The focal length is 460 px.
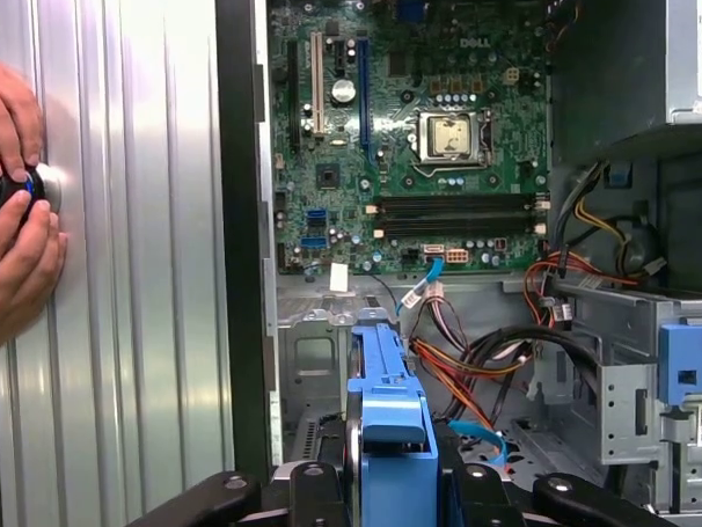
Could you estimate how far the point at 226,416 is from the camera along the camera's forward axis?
43.1cm

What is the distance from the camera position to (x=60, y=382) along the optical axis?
42.6 centimetres

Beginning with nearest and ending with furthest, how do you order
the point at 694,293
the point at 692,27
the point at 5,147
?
1. the point at 692,27
2. the point at 694,293
3. the point at 5,147

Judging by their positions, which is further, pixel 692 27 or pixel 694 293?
pixel 694 293

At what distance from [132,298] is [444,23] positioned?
14.77 inches

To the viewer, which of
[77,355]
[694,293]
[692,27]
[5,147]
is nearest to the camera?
[692,27]

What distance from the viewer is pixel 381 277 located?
412 millimetres

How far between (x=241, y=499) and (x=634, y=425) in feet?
0.863

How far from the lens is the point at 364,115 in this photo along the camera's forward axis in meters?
0.401

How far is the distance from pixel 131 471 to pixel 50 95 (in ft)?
1.173

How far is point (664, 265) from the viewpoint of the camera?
40.5 cm

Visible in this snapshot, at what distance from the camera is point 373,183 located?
40.5cm

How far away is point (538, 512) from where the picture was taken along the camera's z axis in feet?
0.346

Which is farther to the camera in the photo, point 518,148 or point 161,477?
point 161,477

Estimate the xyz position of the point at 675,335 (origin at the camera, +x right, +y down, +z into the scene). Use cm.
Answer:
(18.7, 4.1, 25.9)

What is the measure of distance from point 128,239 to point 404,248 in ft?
0.836

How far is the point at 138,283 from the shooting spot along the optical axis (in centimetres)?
42.5

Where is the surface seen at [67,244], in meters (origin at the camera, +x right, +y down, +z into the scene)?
(-0.262, -0.017, 0.422)

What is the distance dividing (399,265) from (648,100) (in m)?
0.217

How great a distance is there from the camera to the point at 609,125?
32.4 cm

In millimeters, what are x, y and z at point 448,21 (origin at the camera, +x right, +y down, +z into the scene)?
(86, -212, 399)

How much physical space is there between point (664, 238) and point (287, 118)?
1.161 ft

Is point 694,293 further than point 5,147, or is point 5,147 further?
point 5,147
